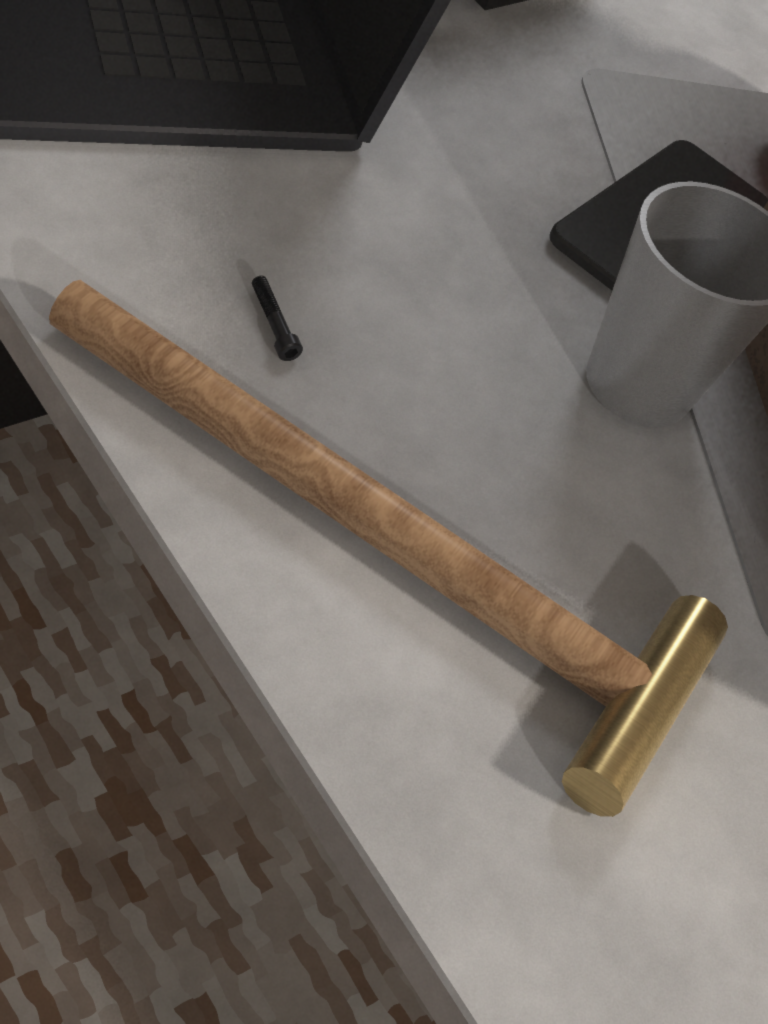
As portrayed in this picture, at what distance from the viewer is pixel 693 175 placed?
0.86m

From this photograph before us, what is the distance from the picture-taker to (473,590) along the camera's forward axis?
0.62m

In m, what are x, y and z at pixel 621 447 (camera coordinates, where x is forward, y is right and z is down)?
(0.726, 0.117, -0.032)

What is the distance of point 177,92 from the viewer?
783mm

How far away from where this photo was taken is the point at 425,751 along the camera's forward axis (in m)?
0.59

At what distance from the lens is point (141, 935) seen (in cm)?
129.1

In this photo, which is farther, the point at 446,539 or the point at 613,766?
the point at 446,539

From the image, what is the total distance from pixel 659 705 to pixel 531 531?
0.365ft

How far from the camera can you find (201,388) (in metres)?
0.65

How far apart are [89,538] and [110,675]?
16.4cm

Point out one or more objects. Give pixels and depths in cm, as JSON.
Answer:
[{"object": "bolt", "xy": [277, 321], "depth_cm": 70.3}, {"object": "cup", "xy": [674, 316], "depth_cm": 67.0}]

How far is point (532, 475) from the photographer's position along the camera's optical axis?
2.294 feet

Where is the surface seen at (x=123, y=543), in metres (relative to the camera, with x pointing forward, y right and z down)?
(1.535, -0.271, 0.033)

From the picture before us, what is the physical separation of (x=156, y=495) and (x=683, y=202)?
28.7 cm

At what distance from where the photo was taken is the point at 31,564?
4.890 ft

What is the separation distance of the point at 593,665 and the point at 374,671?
91 mm

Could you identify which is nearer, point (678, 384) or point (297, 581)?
point (297, 581)

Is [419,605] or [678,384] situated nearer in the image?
[419,605]
